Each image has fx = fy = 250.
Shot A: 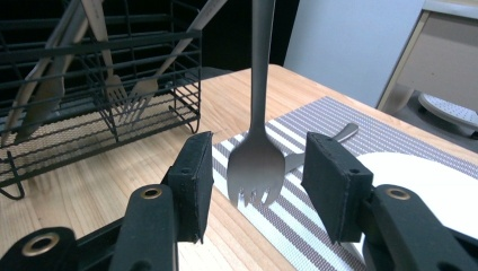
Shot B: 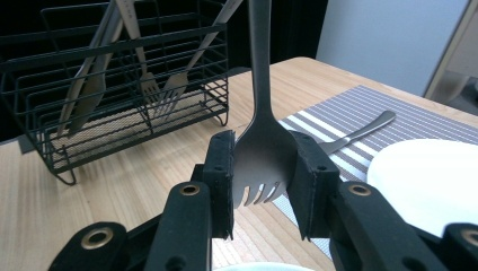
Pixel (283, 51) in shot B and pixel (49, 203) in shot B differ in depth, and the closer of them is pixel (49, 203) in shot B.
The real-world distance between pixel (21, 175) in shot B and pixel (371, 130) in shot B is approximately 41.7 centimeters.
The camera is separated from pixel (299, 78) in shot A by 51.6 centimeters.
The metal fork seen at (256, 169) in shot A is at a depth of 9.5 centimeters.
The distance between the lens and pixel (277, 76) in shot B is 47.1 centimeters.
